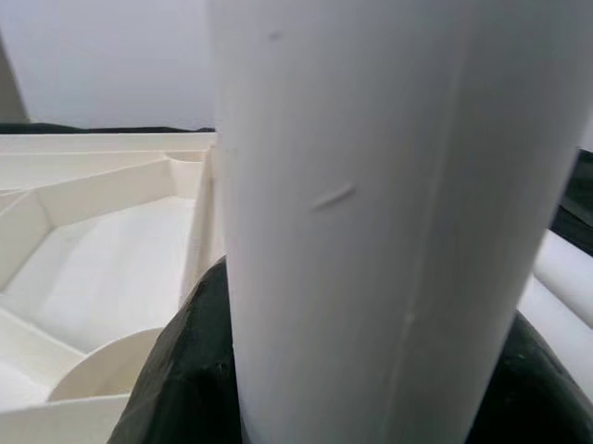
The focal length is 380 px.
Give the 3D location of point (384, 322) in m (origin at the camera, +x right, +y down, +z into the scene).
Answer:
(0.013, 0.015, 0.054)

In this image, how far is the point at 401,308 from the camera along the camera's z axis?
0.175 feet

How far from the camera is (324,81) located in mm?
43

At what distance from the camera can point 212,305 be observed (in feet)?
0.216

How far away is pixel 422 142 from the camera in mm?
44

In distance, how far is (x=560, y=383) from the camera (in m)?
0.060

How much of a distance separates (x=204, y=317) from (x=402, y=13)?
0.174 feet

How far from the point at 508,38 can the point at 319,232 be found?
3.1 centimetres

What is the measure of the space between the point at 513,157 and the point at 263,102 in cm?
3.2

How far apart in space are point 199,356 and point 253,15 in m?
0.049

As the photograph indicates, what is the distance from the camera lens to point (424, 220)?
0.048 meters

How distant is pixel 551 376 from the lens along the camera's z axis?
0.061 m

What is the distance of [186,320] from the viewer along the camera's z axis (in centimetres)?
6.4

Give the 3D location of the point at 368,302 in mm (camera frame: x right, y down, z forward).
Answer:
(10, 12, 53)

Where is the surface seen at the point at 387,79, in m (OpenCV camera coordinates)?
(0.010, -0.015, 0.042)

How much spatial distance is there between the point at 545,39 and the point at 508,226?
2.3 centimetres

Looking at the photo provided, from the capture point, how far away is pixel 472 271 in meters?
0.053

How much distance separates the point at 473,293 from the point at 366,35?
39 millimetres
